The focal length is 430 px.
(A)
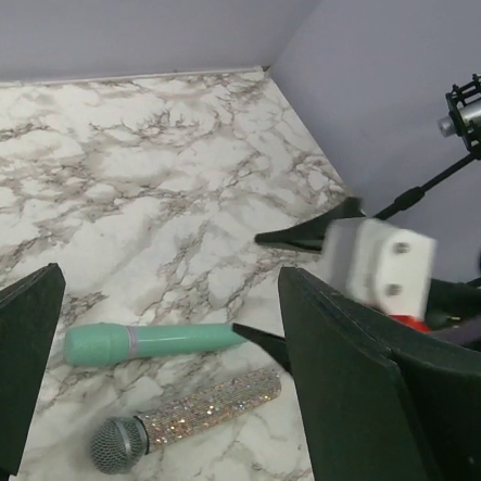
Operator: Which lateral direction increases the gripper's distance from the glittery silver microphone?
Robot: right
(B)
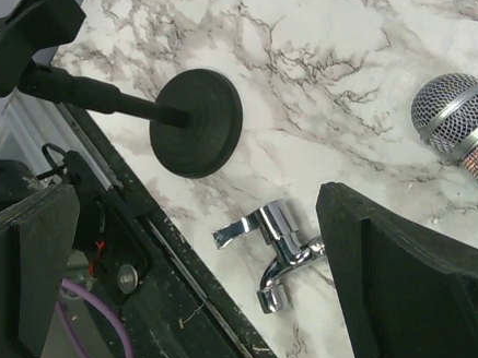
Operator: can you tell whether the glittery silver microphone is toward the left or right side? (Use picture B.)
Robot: right
